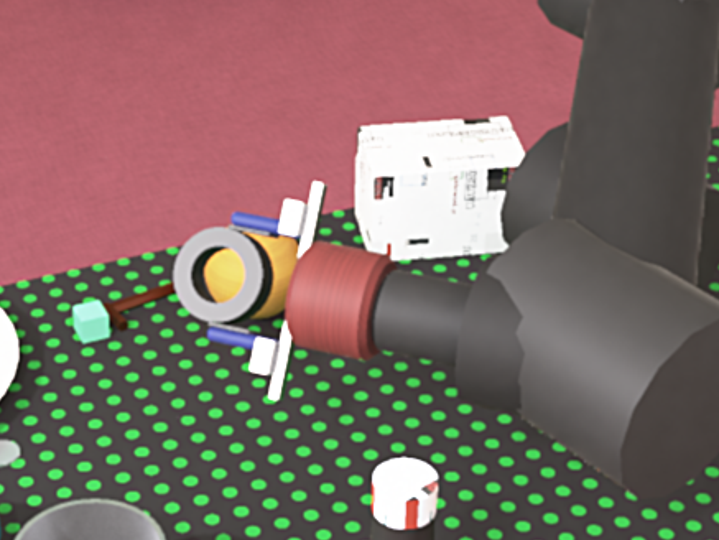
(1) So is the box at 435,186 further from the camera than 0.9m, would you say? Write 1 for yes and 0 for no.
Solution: 1
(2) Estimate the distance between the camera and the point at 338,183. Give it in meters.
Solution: 2.84m.
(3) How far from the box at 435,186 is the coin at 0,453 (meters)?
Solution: 0.39m.
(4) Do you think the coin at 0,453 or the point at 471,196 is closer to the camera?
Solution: The coin at 0,453.
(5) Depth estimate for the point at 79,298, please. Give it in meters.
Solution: 1.36m.
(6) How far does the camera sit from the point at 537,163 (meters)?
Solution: 1.25m.
